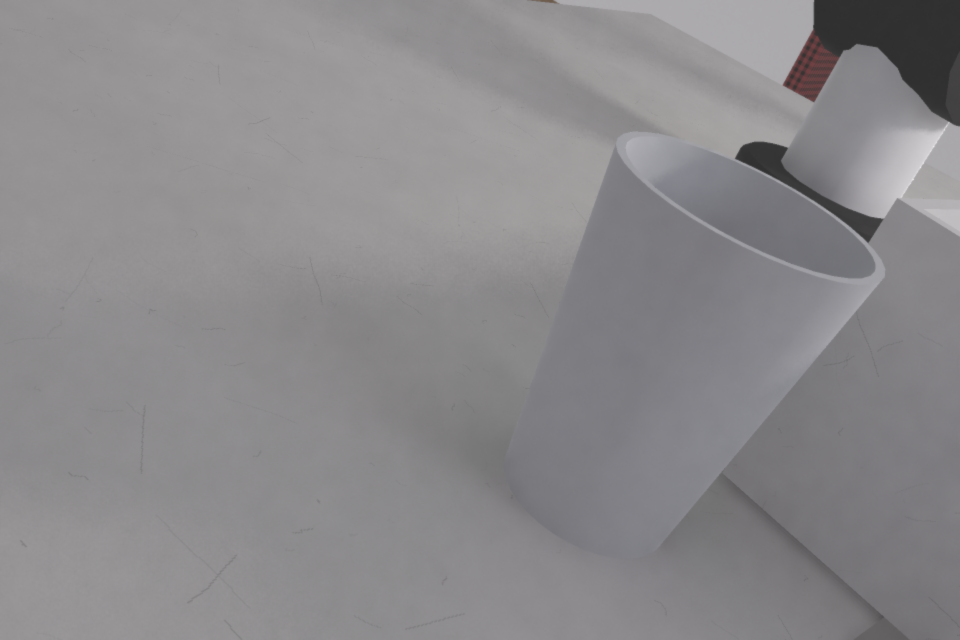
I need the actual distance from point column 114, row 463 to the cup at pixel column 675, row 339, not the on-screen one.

about 15 centimeters

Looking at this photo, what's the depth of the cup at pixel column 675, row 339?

about 28 centimeters

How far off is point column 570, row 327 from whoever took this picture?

about 31 centimeters

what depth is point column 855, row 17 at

about 66 centimeters

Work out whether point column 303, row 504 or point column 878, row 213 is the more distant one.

point column 878, row 213

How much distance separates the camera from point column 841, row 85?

about 68 centimeters

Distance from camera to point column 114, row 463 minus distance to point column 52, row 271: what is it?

about -6 centimeters

